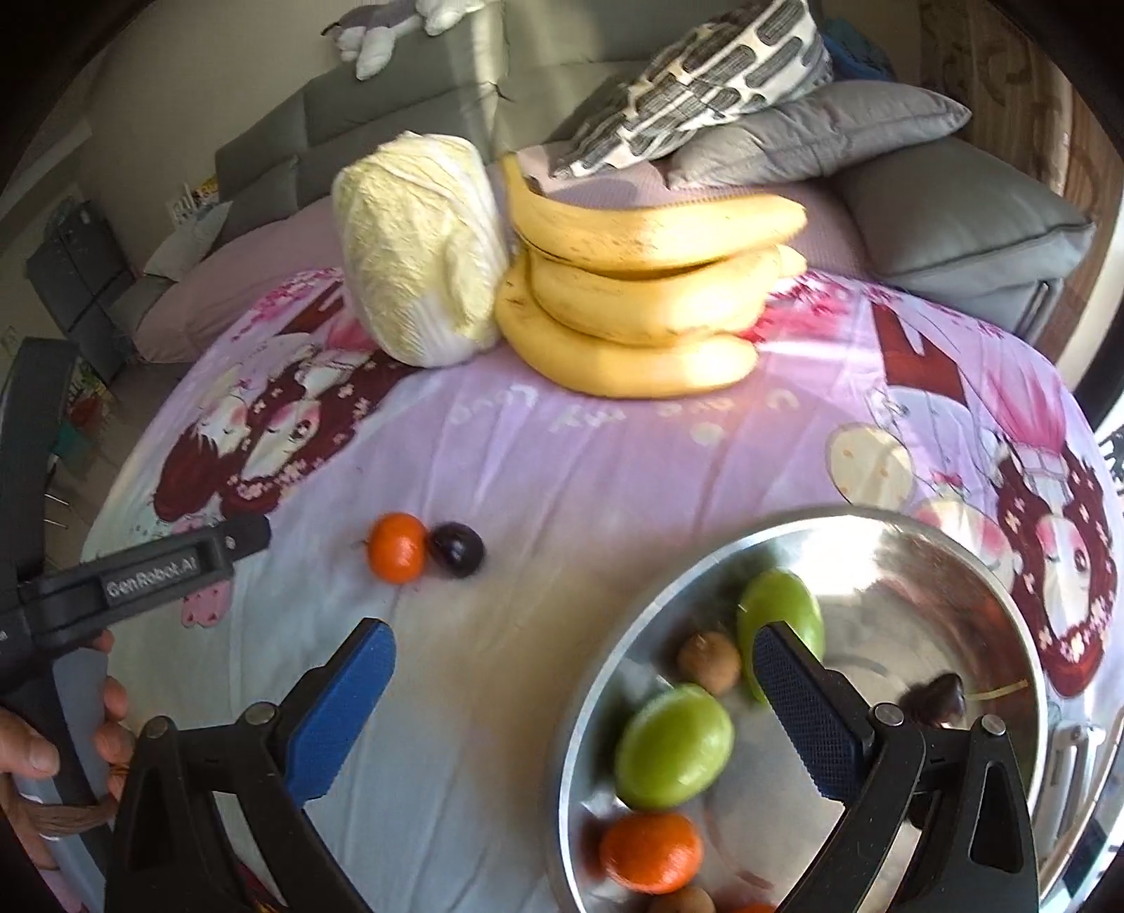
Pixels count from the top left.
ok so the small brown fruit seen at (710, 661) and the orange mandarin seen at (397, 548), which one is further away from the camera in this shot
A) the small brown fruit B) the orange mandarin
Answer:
B
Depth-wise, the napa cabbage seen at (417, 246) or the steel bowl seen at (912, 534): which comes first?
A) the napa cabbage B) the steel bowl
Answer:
B
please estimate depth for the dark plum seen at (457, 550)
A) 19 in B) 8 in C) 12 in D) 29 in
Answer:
B
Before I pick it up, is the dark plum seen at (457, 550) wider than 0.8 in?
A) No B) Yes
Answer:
B
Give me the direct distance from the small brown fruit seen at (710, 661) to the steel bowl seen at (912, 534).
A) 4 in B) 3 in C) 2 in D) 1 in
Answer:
A
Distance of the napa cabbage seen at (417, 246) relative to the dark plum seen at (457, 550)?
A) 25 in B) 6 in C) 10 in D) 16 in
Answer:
B
